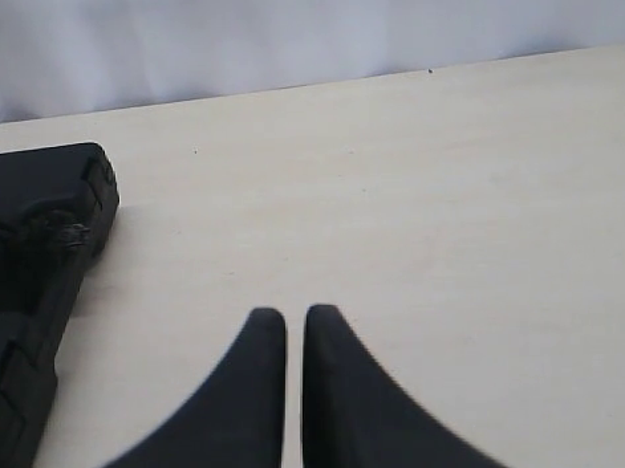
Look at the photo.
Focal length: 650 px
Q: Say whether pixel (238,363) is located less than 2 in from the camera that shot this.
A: No.
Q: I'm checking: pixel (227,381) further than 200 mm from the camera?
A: No.
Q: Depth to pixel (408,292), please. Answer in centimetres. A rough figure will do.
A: 42 cm.
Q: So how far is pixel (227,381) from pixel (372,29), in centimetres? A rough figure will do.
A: 65 cm.
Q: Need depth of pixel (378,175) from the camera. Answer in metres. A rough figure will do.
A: 0.54 m.
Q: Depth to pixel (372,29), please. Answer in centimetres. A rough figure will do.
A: 69 cm.
